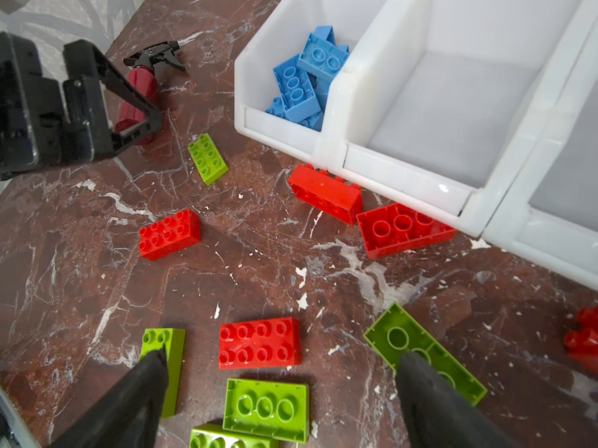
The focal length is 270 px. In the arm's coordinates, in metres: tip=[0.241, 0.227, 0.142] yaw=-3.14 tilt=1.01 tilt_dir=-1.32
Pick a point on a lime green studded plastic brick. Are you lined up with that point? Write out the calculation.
Lime green studded plastic brick: at (205, 156)
Where the gripper would land if lowered vertically: (338, 363)
Offset right in the picture ≈ -0.135 m
Offset up in the picture ≈ 0.209 m
Picture right, in the arm's axes = (cos(yaw), sin(yaw)) = (cos(-3.14), sin(-3.14)) = (-1.000, -0.002)
Picture up, in the arm's axes = (-sin(yaw), cos(yaw)) = (0.002, -1.000)
Move = offset right · picture right + offset up · picture up = -0.135 · (-1.000, -0.002) + 0.209 · (0.002, -1.000) = (0.135, -0.209) m
Goal = tip + move = (0.241, 0.227) + (0.135, -0.209) = (0.376, 0.018) m
Length of the move = √(0.135² + (-0.209)²) = 0.249 m
Lined up (within 0.02 m)? 0.249 ≥ 0.02, so no
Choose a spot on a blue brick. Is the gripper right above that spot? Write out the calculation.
Blue brick: at (321, 58)
Where the gripper would land if lowered vertically: (338, 363)
Offset right in the picture ≈ 0.020 m, after correcting for the viewing angle (in raw pixels, the point is left of the landing spot)
Offset up in the picture ≈ 0.244 m
Picture right, in the arm's axes = (cos(yaw), sin(yaw)) = (cos(-3.14), sin(-3.14)) = (-1.000, -0.002)
Picture up, in the arm's axes = (-sin(yaw), cos(yaw)) = (0.002, -1.000)
Move = offset right · picture right + offset up · picture up = 0.020 · (-1.000, -0.002) + 0.244 · (0.002, -1.000) = (-0.020, -0.244) m
Goal = tip + move = (0.241, 0.227) + (-0.020, -0.244) = (0.221, -0.017) m
Length of the move = √((-0.020)² + (-0.244)²) = 0.245 m
Lined up (within 0.02 m)? 0.245 ≥ 0.02, so no
